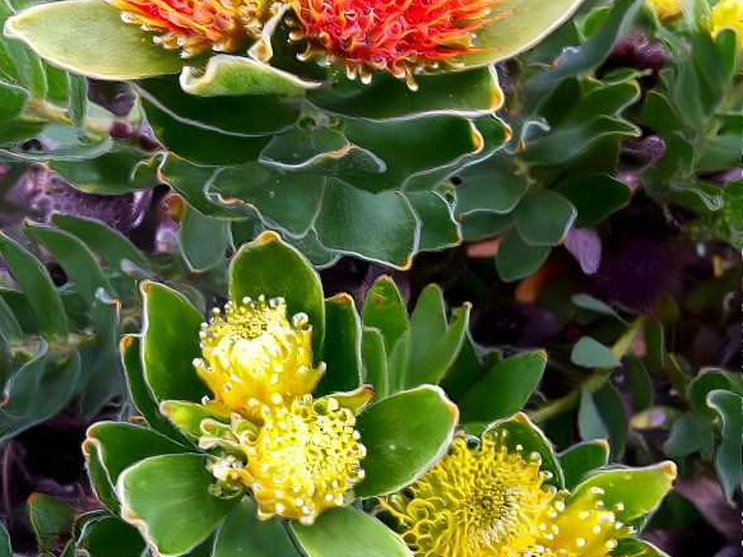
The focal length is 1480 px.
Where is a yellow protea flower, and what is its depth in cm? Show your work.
Pixel: (476, 509)
Edges: (404, 539), (546, 478)
Span in the image = sqrt((546 - 404)^2 + (539 - 478)^2) = 155 px
Physical span: about 3.6 cm
Depth = focal length * physical span / span in the image = 1480 * 3.6 / 155 = 34.4 cm
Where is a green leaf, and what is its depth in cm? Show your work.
Pixel: (92, 41)
Edges: (9, 18), (182, 66)
Span in the image = sqrt((182 - 9)^2 + (66 - 18)^2) = 180 px
Physical span: about 3.6 cm
Depth = focal length * physical span / span in the image = 1480 * 3.6 / 180 = 29.6 cm
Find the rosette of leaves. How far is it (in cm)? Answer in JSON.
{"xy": [252, 56], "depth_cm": 28.0}
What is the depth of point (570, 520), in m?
0.345
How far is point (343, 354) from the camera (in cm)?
32.7
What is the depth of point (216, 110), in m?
0.302
